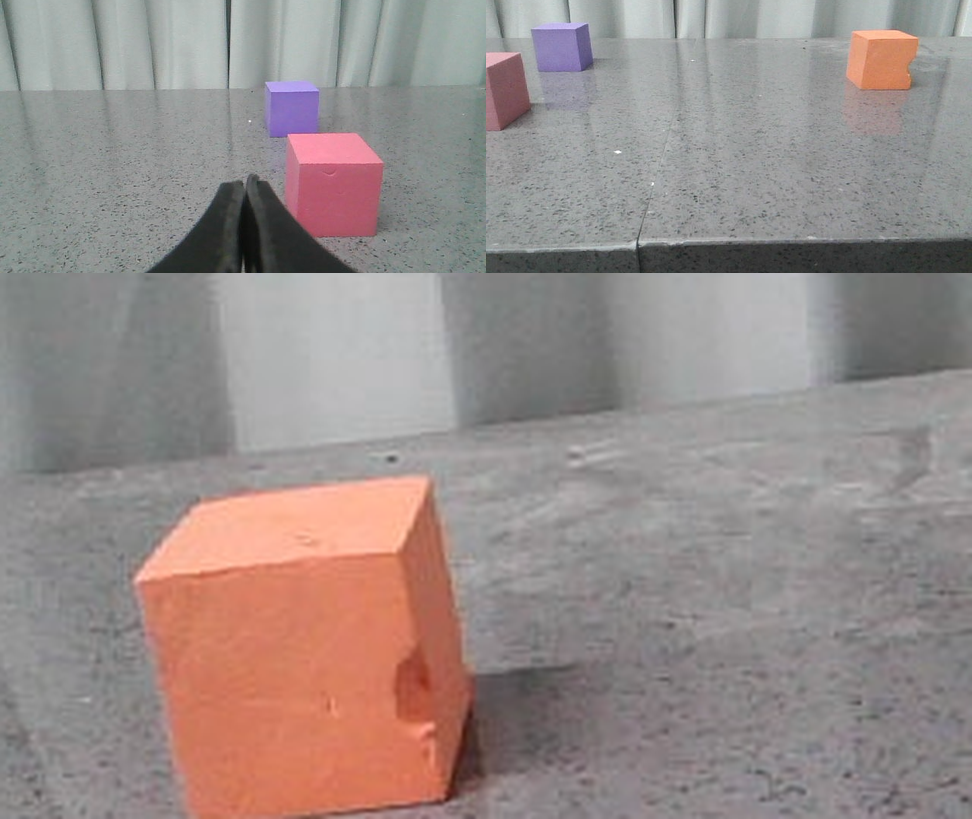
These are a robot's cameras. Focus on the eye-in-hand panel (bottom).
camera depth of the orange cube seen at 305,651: 377 mm
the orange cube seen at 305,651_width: 72 mm
